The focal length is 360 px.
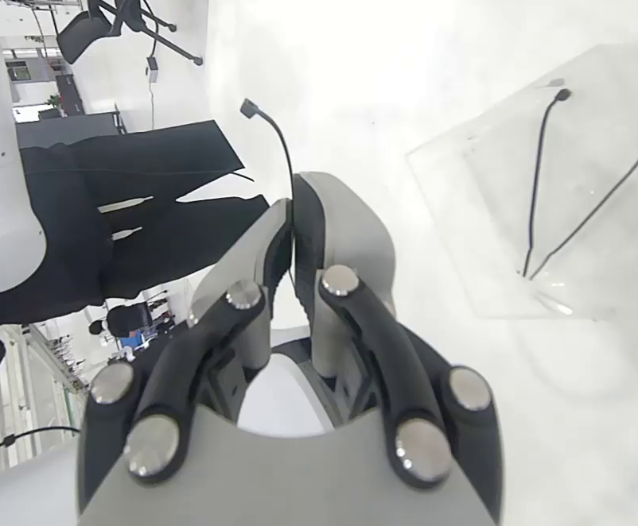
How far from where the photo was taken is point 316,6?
0.787 feet

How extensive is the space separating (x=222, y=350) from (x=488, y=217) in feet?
0.569

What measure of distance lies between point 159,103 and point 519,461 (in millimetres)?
3579

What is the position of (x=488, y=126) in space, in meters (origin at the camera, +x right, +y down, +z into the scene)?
(0.088, -0.072, 0.182)

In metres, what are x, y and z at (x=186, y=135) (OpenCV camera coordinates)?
(-0.276, -0.266, 0.678)

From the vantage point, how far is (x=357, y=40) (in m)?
0.223

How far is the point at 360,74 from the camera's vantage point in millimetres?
232

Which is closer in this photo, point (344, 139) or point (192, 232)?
point (344, 139)

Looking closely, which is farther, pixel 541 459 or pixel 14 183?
pixel 14 183

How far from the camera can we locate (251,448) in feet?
0.218

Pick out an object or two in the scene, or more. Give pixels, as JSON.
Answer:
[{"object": "thin black zip tie", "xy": [249, 108]}, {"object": "clear shallow tray", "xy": [628, 270]}]

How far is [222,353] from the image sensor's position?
8.0 cm

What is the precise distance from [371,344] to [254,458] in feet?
0.098

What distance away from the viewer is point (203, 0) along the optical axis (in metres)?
1.694

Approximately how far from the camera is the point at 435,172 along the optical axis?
0.711 feet

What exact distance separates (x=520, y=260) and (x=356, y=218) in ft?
0.446

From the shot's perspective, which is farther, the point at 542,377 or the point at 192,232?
the point at 192,232

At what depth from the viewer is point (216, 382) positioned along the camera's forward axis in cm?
8.0
